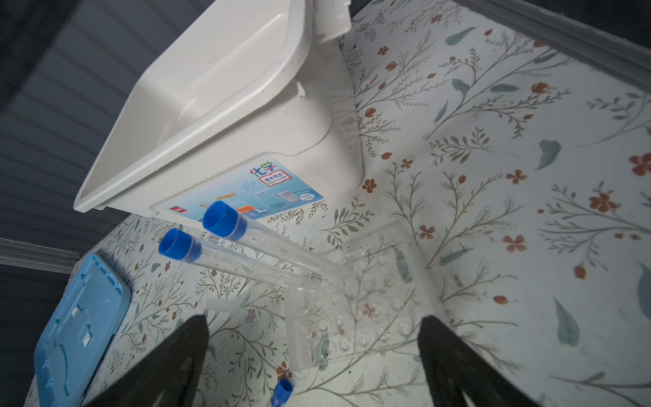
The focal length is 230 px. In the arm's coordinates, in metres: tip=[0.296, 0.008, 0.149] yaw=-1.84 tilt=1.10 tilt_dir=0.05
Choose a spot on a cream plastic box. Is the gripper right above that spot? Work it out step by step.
Cream plastic box: at (247, 141)
Spot straight below the gripper: (393, 336)
Offset right in the picture ~ -0.055 m
Offset up in the picture ~ 0.121 m
Picture right, in the arm's axes = (cos(yaw), sin(yaw)) = (cos(-1.84), sin(-1.84)) = (-0.266, -0.964)
Picture up, in the arm's axes = (-sin(yaw), cos(yaw)) = (0.964, -0.266)
Move = offset right * picture right + offset up * picture up = -0.055 * (-0.266, -0.964) + 0.121 * (0.964, -0.266) = (0.131, 0.021) m
New position = tip + move = (0.296, 0.008) + (0.131, 0.021) = (0.427, 0.029) m
Length of the move = sqrt(0.131**2 + 0.021**2) = 0.133 m
Lined up (within 0.02 m)? 0.133 >= 0.02, so no
